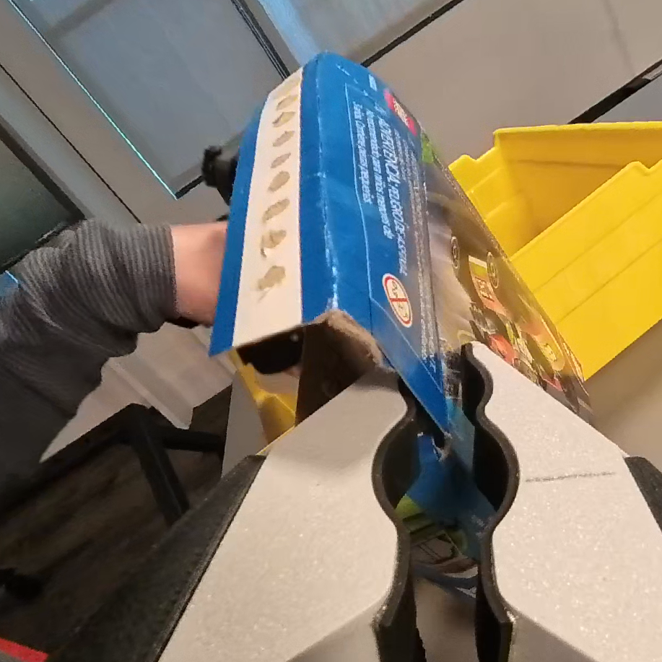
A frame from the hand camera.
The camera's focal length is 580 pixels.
What's the range from the camera to the blue cardboard box seen at (349, 222), in metres? Number only.
Answer: 0.124
What's the range from the camera to the yellow bin seen at (603, 222), in metres? Number only.
Answer: 0.287
What's the range from the camera to the spot at (64, 626), in metres? Number only.
Answer: 1.990
What's the range from the camera to the spot at (89, 572), in metres? Number only.
Answer: 2.192
What's the range from the camera to the spot at (398, 325), in metres? Number only.
Answer: 0.115
What's the range from the camera to the spot at (547, 494), in metres? Number only.
Answer: 0.081
What's the camera depth reading for the spot at (60, 521), in metres? Number only.
Answer: 2.742
